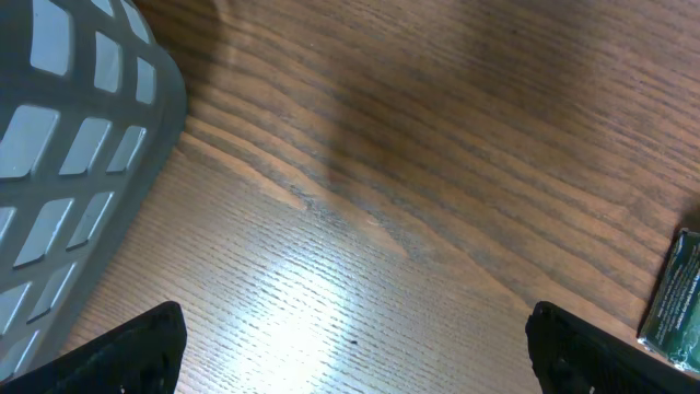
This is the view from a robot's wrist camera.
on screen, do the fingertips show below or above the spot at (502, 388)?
above
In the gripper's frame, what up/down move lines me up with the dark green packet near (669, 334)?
6.3 cm down
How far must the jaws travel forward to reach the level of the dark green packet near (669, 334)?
about 5.5 cm
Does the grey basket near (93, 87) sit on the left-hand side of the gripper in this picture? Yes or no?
yes
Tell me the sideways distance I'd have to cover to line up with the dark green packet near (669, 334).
15.5 cm right
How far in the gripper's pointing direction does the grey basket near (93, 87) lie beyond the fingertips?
about 5.3 cm
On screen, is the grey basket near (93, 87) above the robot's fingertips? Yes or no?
yes
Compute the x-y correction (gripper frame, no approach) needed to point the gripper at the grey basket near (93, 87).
8.8 cm left, then 5.3 cm up
